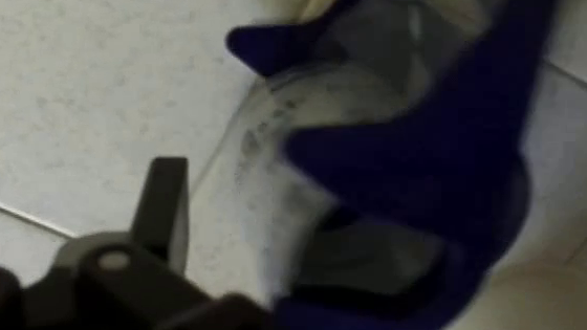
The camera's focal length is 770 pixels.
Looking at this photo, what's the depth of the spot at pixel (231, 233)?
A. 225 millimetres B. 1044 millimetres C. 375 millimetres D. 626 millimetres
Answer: A.
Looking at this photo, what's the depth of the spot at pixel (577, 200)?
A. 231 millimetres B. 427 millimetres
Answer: A.
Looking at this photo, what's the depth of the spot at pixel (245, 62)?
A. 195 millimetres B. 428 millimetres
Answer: A.
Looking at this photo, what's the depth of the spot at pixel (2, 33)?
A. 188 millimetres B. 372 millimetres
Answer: A.
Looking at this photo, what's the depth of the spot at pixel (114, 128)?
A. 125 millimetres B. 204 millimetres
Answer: B.
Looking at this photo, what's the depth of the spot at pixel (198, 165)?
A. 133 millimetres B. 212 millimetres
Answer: B.
